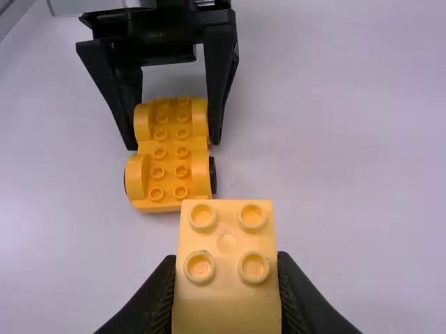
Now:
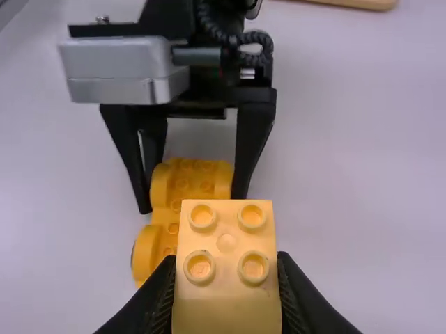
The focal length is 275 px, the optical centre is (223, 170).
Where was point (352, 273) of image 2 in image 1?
[368, 201]
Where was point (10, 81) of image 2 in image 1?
[32, 59]
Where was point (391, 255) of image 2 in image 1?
[407, 183]
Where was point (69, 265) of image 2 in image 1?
[96, 207]
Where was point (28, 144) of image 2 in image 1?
[52, 109]
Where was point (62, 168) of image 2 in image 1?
[84, 127]
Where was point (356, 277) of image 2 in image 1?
[372, 205]
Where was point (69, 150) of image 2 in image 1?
[89, 112]
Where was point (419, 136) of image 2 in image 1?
[432, 75]
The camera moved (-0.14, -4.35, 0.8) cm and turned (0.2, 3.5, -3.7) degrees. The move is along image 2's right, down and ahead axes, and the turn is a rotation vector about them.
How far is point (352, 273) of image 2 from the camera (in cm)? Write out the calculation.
Same point in image 1: (368, 201)
Lens distortion: small
Without the rotation = (368, 201) rotated by (-0.2, -3.5, 3.7) degrees = (345, 210)
Disparity in y = 210 - 273 = -63 px
Pixels from centre = 210 - 170 = 40 px
Depth = (focal length × move down - pixels from centre × move ahead) / disparity = (275 × (-4.35) - 40 × 0.8) / (-63) = (-1196.25 - 32) / (-63) = -1228.25 / (-63) = 19.5 cm
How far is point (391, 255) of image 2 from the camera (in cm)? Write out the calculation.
Same point in image 1: (407, 183)
Lens distortion: small
Without the rotation = (407, 183) rotated by (-0.2, -3.5, 3.7) degrees = (382, 194)
Disparity in y = 194 - 255 = -61 px
Pixels from centre = 194 - 170 = 24 px
Depth = (focal length × move down - pixels from centre × move ahead) / disparity = (275 × (-4.35) - 24 × 0.8) / (-61) = (-1196.25 - 19.2) / (-61) = -1215.45 / (-61) = 19.9 cm
